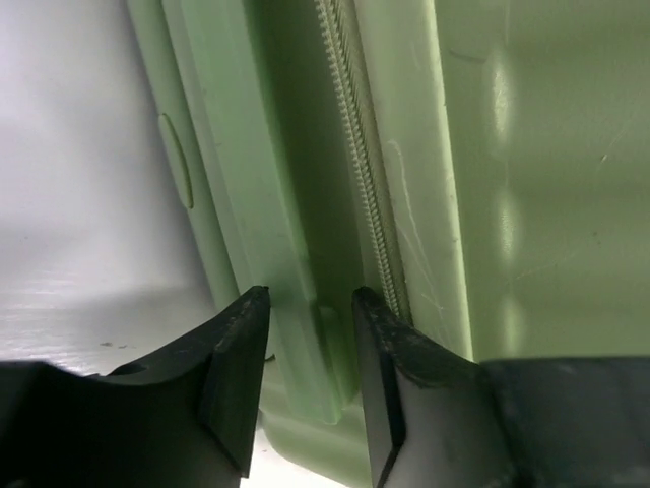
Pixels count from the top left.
**Question:** What's the remaining forward stroke to the zipper @ <337, 17>? Answer in centimetres.
**Answer:** 3.2

**Question:** Could you tell me how far to the left or right the zipper @ <337, 17> is from the fingers? Answer in centimetres. Use signs: + is right.
**Answer:** 0.7

